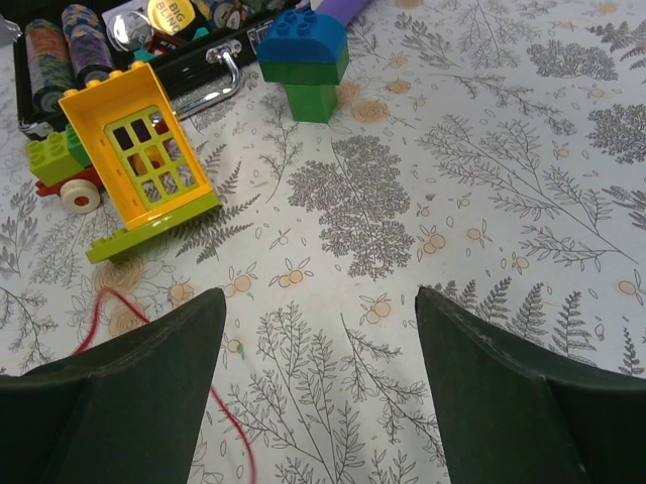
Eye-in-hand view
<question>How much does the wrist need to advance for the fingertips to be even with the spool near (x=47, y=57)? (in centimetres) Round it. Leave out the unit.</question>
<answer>32</answer>
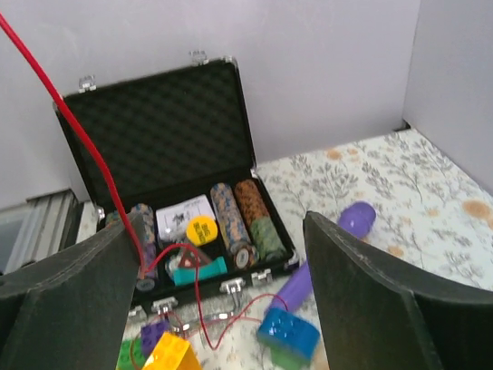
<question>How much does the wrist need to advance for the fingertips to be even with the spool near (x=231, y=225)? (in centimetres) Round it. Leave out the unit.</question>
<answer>21</answer>
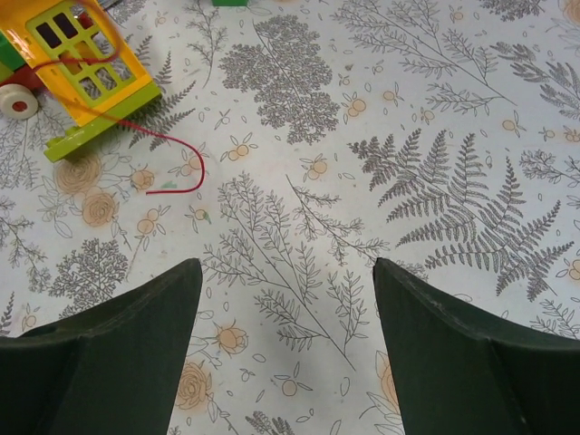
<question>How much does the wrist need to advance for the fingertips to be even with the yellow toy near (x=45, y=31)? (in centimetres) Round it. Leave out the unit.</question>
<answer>20</answer>
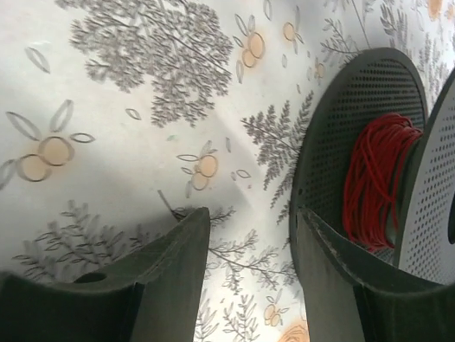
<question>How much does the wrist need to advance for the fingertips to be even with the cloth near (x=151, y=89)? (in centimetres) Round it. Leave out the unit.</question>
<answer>2</answer>
